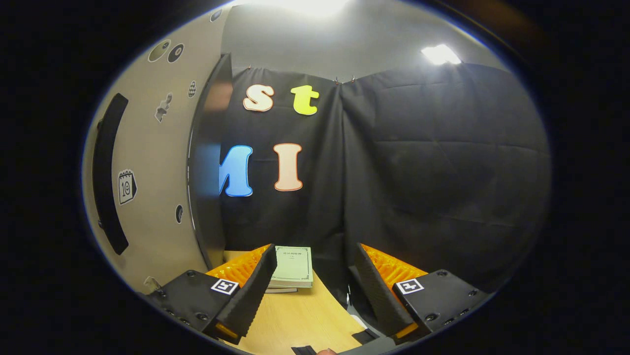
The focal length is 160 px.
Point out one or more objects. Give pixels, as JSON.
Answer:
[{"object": "wooden table", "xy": [295, 320]}, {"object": "open door", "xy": [147, 187]}]

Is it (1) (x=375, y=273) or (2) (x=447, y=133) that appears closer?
(1) (x=375, y=273)

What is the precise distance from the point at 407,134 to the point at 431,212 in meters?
0.432

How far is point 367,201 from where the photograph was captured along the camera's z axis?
0.764 meters

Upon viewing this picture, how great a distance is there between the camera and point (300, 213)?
80.6cm

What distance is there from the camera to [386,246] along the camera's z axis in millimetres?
688

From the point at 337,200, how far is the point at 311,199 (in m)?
0.139

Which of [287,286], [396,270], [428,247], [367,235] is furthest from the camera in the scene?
[367,235]

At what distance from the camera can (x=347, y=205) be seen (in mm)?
784

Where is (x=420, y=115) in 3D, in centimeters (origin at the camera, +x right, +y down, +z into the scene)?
(51.6, -37.2, 59.5)

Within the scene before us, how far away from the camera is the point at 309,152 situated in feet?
2.740

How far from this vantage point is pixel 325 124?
0.872 metres

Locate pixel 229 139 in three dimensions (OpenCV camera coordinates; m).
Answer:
(-0.420, -0.226, 0.655)

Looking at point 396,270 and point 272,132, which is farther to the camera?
point 272,132

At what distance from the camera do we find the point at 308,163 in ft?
2.725

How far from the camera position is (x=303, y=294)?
42.1 cm

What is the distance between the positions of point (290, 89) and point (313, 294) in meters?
1.167

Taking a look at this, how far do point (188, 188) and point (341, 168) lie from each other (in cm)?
72.8
